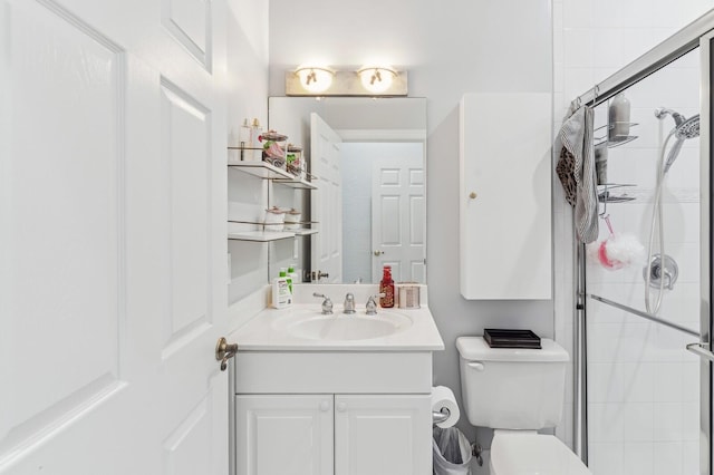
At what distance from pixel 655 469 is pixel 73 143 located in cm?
213

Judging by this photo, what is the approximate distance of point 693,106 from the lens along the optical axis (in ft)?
4.40

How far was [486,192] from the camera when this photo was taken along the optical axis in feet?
6.01

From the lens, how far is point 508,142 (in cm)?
182

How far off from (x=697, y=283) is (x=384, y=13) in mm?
1657

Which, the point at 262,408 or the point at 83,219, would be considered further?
the point at 262,408

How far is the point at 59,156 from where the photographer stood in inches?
21.0

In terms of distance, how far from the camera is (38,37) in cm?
49

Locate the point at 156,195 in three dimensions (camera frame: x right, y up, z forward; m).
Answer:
(-0.36, 0.07, 0.75)

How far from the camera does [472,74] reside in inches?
77.6

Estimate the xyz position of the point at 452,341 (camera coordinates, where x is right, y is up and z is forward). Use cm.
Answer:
(45, -49, 197)

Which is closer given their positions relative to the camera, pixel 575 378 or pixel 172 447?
pixel 172 447

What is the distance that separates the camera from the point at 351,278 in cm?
198

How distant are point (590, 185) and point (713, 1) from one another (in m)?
1.17

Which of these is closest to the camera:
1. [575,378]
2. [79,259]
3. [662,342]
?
[79,259]

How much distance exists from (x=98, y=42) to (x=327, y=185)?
1390 millimetres

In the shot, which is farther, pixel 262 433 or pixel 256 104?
pixel 256 104

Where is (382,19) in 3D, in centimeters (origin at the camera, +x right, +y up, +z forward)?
(12, 103, 198)

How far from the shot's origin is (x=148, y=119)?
0.73m

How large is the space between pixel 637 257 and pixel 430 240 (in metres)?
0.82

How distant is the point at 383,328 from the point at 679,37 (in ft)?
4.43

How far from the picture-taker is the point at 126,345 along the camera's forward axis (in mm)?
670

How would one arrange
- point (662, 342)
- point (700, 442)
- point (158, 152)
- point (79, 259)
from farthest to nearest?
point (662, 342) → point (700, 442) → point (158, 152) → point (79, 259)
